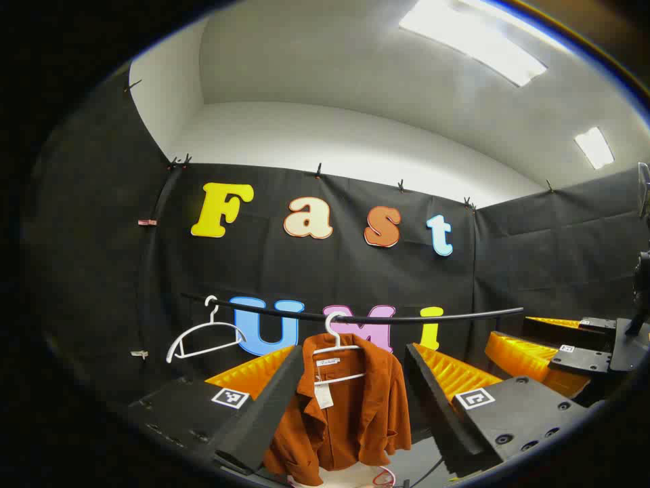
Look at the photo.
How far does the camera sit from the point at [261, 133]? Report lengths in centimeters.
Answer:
168.1
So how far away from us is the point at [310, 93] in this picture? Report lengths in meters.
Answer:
1.783
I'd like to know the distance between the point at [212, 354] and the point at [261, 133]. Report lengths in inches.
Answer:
75.5
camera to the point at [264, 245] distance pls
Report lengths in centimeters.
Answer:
97.6
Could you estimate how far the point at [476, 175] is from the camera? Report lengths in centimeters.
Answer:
177.1
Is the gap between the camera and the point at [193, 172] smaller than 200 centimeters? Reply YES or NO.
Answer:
YES
